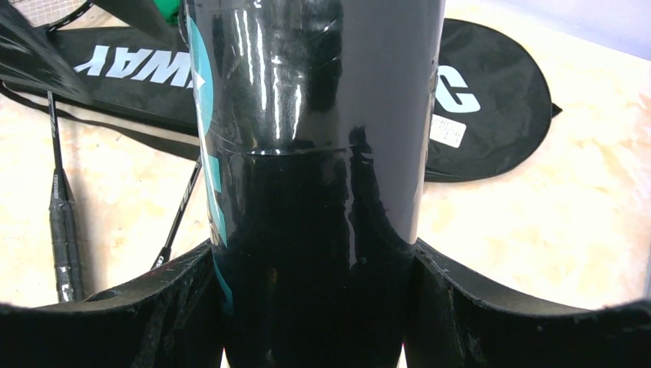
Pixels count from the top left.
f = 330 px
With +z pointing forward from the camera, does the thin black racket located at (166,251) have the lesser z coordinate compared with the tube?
no
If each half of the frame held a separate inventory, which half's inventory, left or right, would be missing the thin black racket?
right
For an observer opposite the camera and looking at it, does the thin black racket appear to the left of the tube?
no
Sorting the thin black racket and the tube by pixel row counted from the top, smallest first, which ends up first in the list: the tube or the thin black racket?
the tube
